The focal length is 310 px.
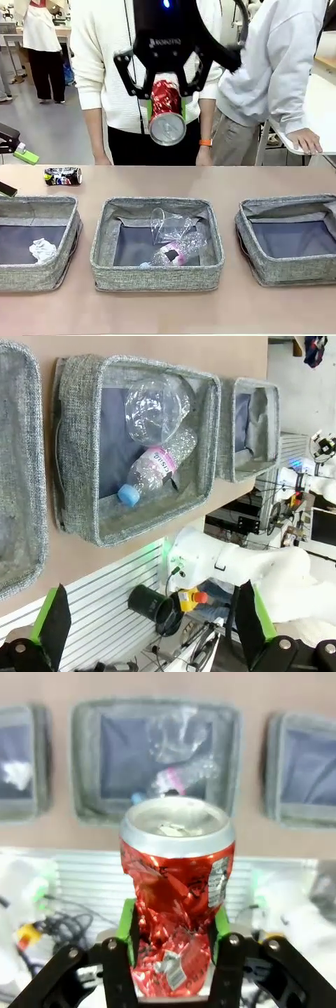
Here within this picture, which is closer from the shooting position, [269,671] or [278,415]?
[269,671]

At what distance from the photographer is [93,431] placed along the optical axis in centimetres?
29.5

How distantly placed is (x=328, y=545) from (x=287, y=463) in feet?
5.397

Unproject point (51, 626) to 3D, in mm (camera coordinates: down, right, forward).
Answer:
(48, -45, 109)

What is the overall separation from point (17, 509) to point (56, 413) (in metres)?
0.118

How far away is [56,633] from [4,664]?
0.030 metres

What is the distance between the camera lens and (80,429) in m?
0.304

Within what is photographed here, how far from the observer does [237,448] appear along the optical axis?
2.603ft

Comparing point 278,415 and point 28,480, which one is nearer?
point 28,480

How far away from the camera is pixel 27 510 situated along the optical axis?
272 mm

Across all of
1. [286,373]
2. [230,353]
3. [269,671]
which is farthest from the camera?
[286,373]

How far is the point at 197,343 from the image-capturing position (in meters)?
0.547

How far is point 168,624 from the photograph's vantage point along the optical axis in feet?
3.308

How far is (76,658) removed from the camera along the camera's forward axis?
695 mm

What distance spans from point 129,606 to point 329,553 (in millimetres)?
3081

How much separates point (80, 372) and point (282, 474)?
165.5cm

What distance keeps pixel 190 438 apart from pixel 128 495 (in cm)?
15.6

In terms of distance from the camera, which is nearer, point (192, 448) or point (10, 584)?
point (10, 584)

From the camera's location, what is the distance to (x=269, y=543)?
6.141ft

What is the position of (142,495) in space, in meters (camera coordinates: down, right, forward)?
(-0.014, -0.041, 0.506)

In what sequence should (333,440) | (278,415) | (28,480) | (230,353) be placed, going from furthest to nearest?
(333,440), (278,415), (230,353), (28,480)

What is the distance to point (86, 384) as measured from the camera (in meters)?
0.286

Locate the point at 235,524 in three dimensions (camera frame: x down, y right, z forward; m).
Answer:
(0.135, 0.460, 2.047)
